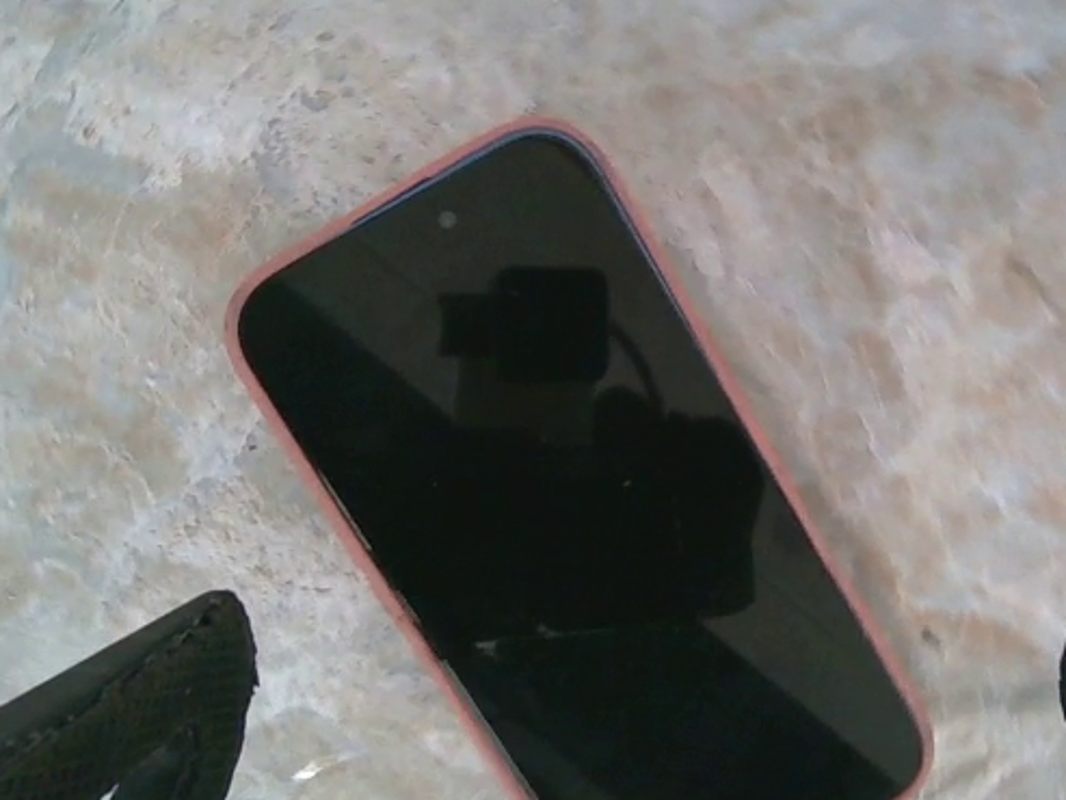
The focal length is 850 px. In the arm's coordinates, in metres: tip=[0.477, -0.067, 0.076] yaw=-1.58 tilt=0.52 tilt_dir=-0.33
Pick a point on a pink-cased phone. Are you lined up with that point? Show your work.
Pink-cased phone: at (535, 124)
Spot straight below the gripper: (599, 528)
Gap right in the picture ≈ -0.011 m
Gap up in the picture ≈ 0.073 m
Picture right, in the arm's axes = (cos(yaw), sin(yaw)) = (cos(-1.58), sin(-1.58)) = (-0.009, -1.000)
Picture up, in the arm's axes = (-sin(yaw), cos(yaw)) = (1.000, -0.009)
Move = gap right * picture right + gap up * picture up = -0.011 * (-0.009, -1.000) + 0.073 * (1.000, -0.009) = (0.073, 0.010) m
Target = tip + move = (0.477, -0.067) + (0.073, 0.010) = (0.550, -0.057) m
Distance to move = sqrt(0.073^2 + 0.010^2) = 0.074 m
Lined up (within 0.02 m)? 0.074 >= 0.02, so no
